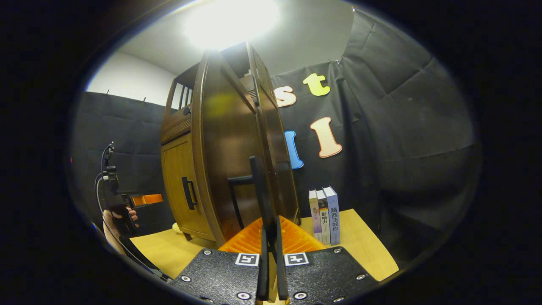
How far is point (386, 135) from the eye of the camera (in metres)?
0.506

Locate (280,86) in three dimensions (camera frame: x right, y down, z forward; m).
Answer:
(0.080, -0.699, 1.066)

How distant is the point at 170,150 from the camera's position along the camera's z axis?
0.500 m

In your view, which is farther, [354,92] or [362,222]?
[354,92]

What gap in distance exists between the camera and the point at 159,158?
3.276 ft

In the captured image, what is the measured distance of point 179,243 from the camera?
44.2 cm

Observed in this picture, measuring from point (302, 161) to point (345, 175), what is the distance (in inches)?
12.58

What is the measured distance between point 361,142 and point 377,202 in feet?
1.450

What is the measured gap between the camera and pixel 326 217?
393 millimetres

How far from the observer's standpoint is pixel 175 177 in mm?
480

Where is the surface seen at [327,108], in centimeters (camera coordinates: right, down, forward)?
(40.7, -38.8, 87.4)

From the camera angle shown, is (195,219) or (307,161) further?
(307,161)

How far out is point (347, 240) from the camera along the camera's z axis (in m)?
0.353

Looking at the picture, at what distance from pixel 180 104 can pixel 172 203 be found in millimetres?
674

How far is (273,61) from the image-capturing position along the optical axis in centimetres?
117.5

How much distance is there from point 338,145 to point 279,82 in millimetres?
816

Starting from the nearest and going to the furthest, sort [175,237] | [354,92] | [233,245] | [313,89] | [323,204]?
[233,245], [323,204], [175,237], [354,92], [313,89]

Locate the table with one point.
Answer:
[360,245]
